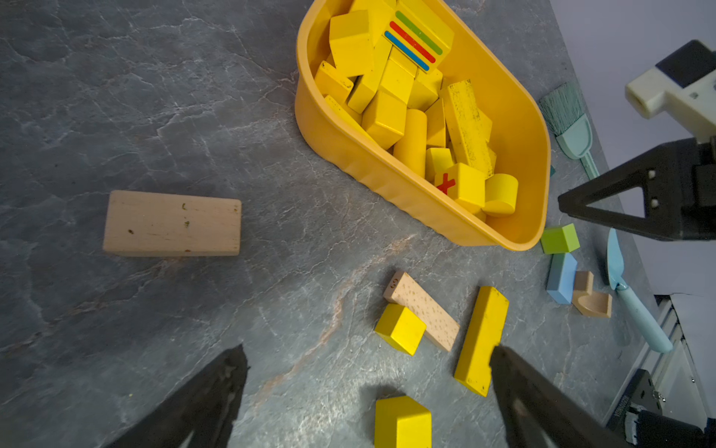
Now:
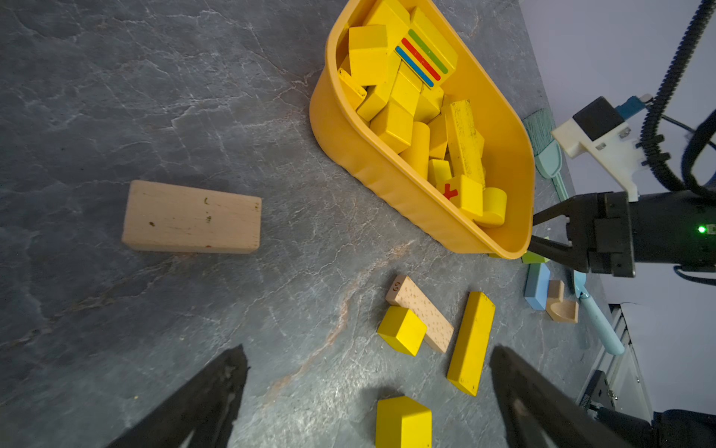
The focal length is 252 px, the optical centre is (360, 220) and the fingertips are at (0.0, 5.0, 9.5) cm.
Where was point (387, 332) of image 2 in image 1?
[383, 331]
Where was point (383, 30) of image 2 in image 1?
[365, 16]
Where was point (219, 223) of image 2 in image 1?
[198, 227]
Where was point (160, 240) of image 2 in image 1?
[140, 247]
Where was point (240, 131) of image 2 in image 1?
[225, 135]
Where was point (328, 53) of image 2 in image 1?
[298, 46]
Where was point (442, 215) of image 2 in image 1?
[438, 208]
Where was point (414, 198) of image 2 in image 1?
[407, 191]
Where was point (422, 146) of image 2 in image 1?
[418, 135]
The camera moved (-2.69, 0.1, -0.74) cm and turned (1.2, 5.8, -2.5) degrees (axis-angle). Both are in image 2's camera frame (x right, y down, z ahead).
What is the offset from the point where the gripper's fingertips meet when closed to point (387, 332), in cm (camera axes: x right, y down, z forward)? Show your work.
In image 1: (383, 331)
Lens distortion: small
Corrected for the turn = (383, 331) rotated by (-1.2, -5.8, 2.5) degrees = (353, 337)
Shift in x = 353 - 387 = -34 px
Pixels from centre = 353 - 360 = -7 px
Depth = (focal length * move right - pixels from centre * move ahead) / shift = (252 * (-2.69) - (-7) * (-0.74)) / (-34) = (-677.88 - 5.18) / (-34) = -683.06 / (-34) = 20.1 cm
Right of the camera: about 2.1 cm
Down from the camera: about 8.4 cm
From the fingertips = (right, down, depth) - fingertips = (2.1, 8.4, 20.1) - (0.0, 5.0, 9.5) = (2.1, 3.4, 10.6) cm
Would closing now pinch that exact spot? no
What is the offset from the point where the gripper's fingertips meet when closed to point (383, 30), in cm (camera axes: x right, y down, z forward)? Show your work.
In image 1: (365, 16)
Lens distortion: small
Corrected for the turn = (365, 16) rotated by (-1.2, -5.8, 2.5) degrees = (348, 24)
Shift in x = 348 - 383 = -35 px
Pixels from centre = 348 - 360 = -12 px
Depth = (focal length * move right - pixels from centre * move ahead) / shift = (252 * (-2.69) - (-12) * (-0.74)) / (-35) = (-677.88 - 8.88) / (-35) = -686.76 / (-35) = 19.6 cm
Right of the camera: about 1.7 cm
Down from the camera: about -13.8 cm
From the fingertips = (right, down, depth) - fingertips = (1.7, -13.8, 19.6) - (0.0, 5.0, 9.5) = (1.7, -18.8, 10.1) cm
Would closing now pinch that exact spot? no
